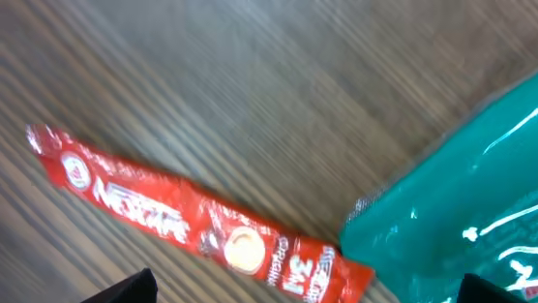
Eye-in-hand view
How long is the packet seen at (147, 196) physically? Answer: 16.9 cm
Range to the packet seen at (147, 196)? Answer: 13.7 cm
